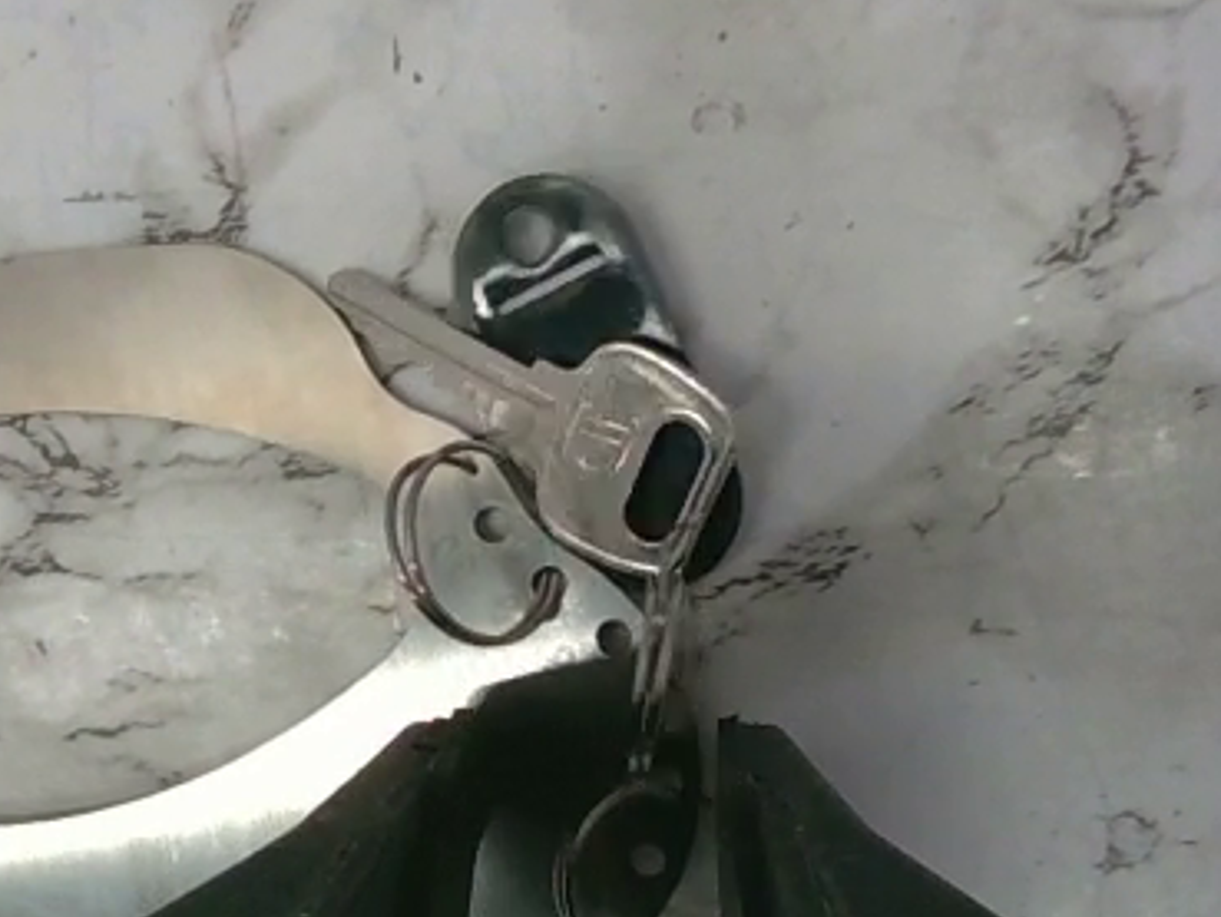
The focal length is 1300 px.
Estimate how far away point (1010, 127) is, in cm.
14.1
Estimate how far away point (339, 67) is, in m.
0.150
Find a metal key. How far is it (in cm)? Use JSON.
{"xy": [584, 425], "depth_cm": 15.0}
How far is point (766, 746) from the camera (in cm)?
13.2
